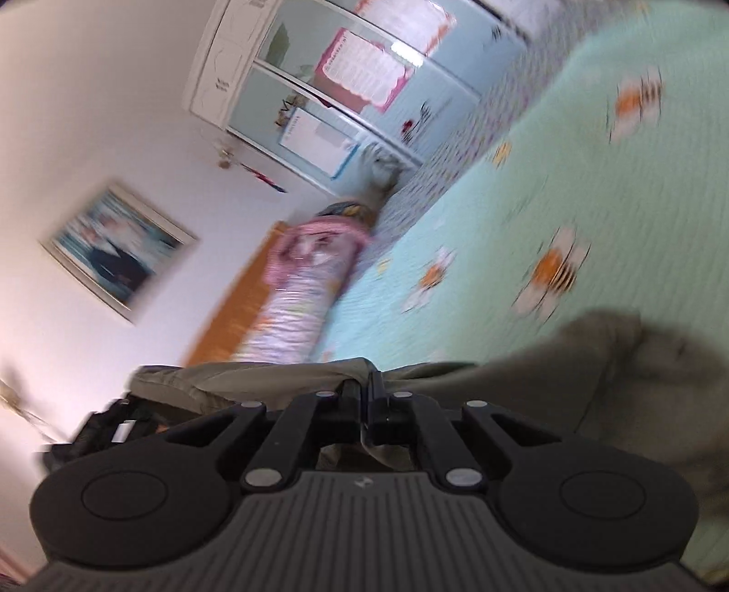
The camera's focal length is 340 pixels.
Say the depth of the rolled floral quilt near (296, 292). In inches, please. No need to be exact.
59 inches.
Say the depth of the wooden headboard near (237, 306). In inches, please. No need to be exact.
73 inches.
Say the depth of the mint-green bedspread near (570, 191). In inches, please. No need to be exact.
17 inches.
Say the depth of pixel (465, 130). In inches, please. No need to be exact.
49 inches.
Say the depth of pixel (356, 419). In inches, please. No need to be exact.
4 inches.
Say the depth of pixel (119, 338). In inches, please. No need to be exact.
59 inches.
